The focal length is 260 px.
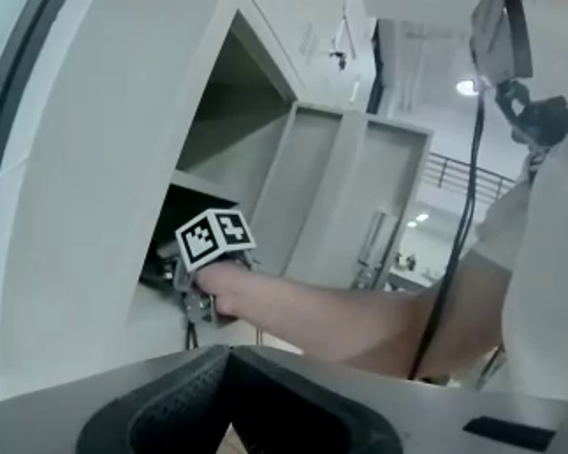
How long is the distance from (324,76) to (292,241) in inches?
15.17

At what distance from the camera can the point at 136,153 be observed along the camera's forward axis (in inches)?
9.79

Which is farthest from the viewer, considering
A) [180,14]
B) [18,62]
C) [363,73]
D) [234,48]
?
[363,73]

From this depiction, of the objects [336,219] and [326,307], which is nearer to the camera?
[326,307]

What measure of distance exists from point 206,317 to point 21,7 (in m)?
0.982

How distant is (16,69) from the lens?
0.418 metres

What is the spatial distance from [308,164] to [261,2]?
274 millimetres

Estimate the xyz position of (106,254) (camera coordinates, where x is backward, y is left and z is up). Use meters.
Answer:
(-0.253, 0.196, -0.033)

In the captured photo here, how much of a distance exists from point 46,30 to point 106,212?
71.4 cm

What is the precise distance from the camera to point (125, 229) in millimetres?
246

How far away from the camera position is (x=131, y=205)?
0.807 feet

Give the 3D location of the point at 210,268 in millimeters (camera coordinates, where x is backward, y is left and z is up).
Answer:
(-345, 98, -57)

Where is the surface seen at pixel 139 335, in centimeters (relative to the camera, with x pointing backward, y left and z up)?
(-31.1, 19.0, -15.2)

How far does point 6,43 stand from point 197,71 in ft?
2.511

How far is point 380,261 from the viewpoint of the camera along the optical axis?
0.433 meters

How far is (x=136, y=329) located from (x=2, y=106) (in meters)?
0.737

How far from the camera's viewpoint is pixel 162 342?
36.2 centimetres

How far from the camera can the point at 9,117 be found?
17.67 inches

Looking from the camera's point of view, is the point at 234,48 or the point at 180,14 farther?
the point at 234,48

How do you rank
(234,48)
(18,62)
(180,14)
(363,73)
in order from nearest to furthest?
(180,14), (234,48), (18,62), (363,73)

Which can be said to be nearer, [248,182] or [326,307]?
[326,307]

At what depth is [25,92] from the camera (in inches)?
17.76

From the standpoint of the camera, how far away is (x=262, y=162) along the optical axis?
51.9 cm
